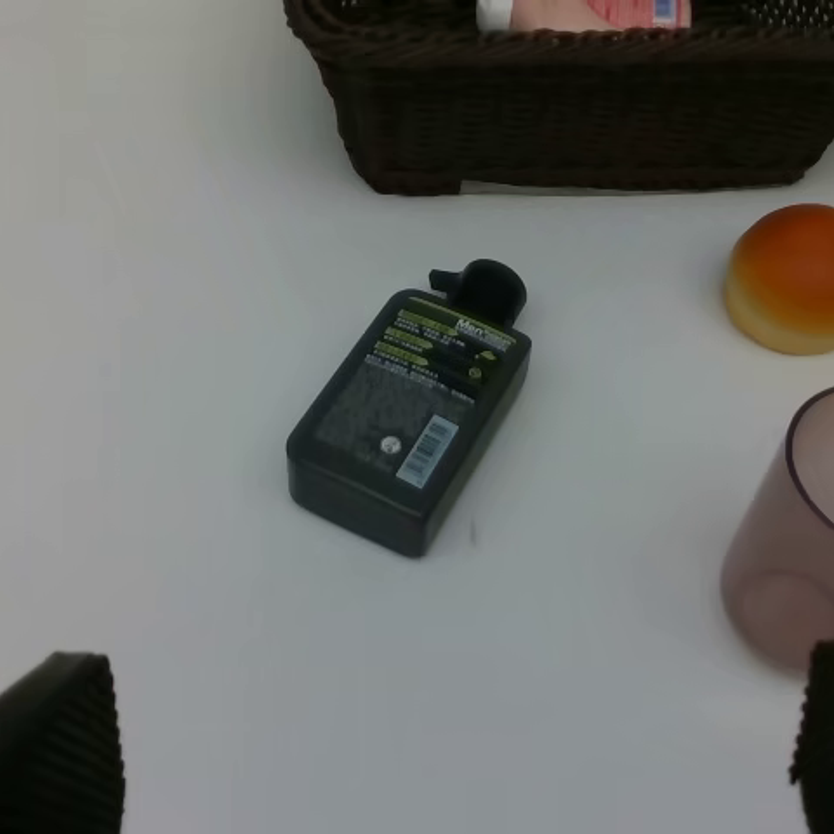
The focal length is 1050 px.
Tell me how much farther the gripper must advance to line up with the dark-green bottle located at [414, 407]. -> Around 27.7cm forward.
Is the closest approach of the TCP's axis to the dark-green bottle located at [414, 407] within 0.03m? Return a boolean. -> False
